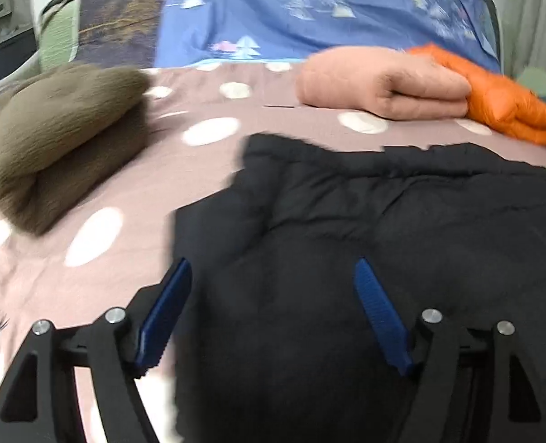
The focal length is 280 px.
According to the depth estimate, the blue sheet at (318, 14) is 78.8 centimetres from the camera.
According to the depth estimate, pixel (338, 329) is 12.4 centimetres from the camera.
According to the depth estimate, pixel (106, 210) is 25.2 centimetres from the camera.
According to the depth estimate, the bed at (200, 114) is 38.3 centimetres from the camera.
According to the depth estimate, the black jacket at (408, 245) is 15.0 centimetres from the camera.
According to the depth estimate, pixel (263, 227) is 16.4 centimetres from the camera.
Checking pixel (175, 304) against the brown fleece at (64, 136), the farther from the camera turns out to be the brown fleece at (64, 136).
